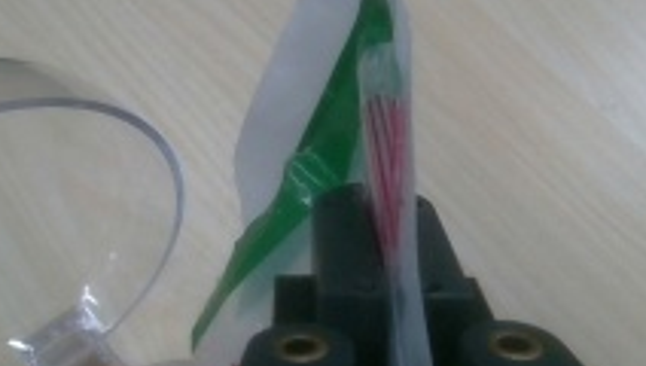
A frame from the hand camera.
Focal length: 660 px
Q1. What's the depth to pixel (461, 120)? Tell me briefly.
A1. Relative to the camera, pixel (461, 120) sits at a depth of 0.329 m.

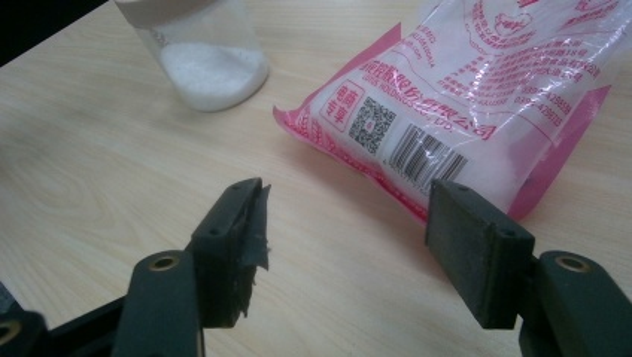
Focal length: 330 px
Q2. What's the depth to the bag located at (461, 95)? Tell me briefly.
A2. Relative to the camera, the bag located at (461, 95) sits at a depth of 0.139 m.

